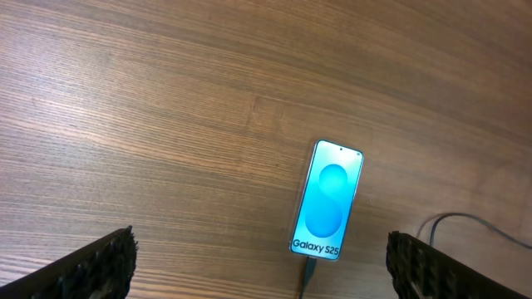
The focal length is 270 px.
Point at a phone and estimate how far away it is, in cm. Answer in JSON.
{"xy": [335, 169], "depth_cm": 34.7}
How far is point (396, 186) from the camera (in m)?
0.38
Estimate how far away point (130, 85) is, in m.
0.29
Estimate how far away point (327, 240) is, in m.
0.34
